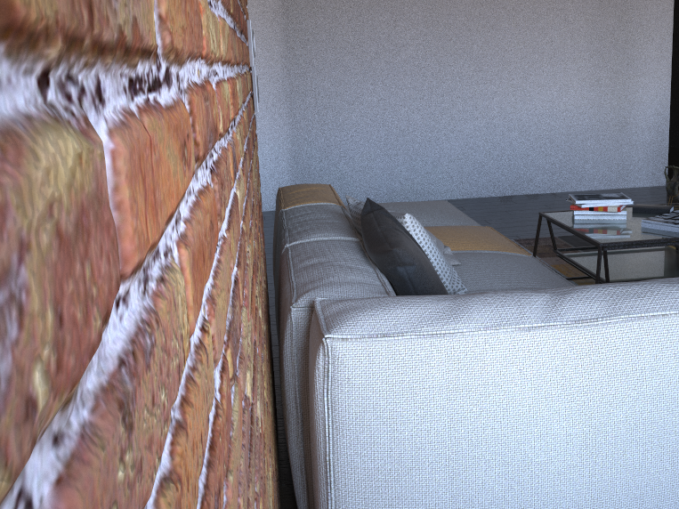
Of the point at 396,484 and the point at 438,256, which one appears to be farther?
the point at 438,256

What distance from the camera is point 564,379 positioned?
1.68 m

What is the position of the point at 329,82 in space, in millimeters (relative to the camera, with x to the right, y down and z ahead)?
(-82, -1449, 6609)

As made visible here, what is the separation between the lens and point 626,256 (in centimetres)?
392

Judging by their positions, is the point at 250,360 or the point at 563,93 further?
the point at 563,93

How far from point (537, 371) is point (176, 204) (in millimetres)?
1450

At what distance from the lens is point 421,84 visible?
21.9 ft

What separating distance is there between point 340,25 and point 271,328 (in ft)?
11.8

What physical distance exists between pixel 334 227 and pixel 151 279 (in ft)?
8.09

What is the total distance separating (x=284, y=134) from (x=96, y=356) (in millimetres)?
6567

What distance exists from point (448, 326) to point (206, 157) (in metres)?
1.22

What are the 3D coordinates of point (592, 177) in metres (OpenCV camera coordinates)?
(2.27, -0.69, 7.00)

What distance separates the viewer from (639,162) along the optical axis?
701 cm

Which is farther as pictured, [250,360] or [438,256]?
[438,256]

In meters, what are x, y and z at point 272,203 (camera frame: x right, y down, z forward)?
(-0.57, -0.44, 6.80)

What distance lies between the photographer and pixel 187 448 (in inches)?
12.8

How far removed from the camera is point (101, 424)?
0.62 ft

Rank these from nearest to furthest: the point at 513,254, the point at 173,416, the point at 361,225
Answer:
the point at 173,416
the point at 361,225
the point at 513,254

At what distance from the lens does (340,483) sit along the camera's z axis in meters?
1.71

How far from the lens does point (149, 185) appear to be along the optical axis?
0.27m

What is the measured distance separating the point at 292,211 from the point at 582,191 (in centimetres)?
451

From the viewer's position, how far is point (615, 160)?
6.99m

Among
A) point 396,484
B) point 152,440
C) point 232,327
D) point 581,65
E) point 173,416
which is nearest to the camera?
point 152,440
